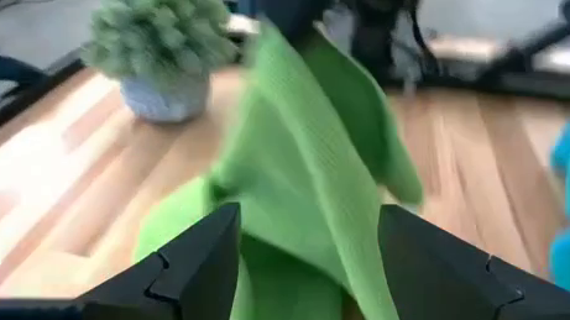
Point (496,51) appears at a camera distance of 508 mm.
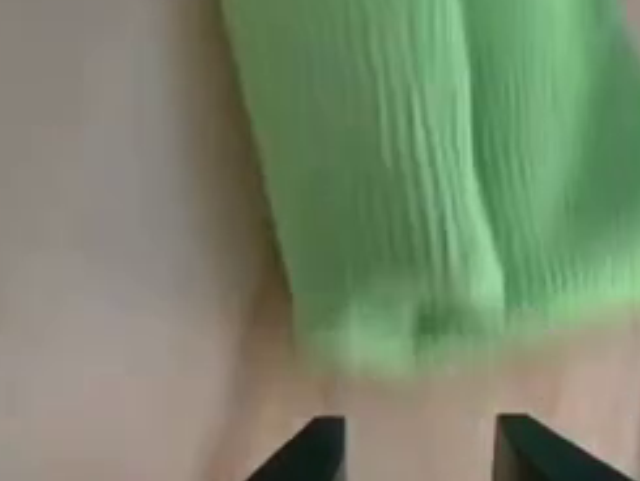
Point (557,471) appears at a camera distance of 84 mm.
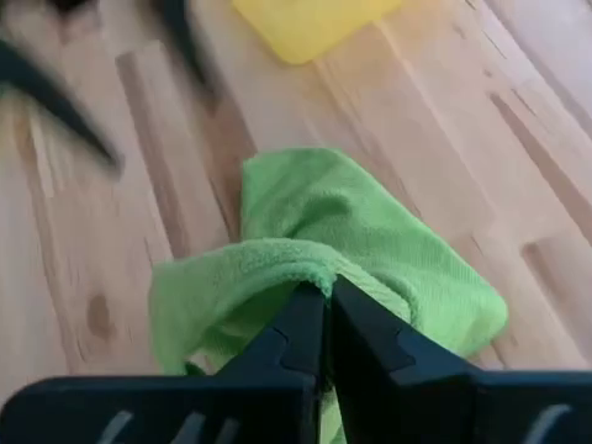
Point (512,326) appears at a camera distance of 247 mm.
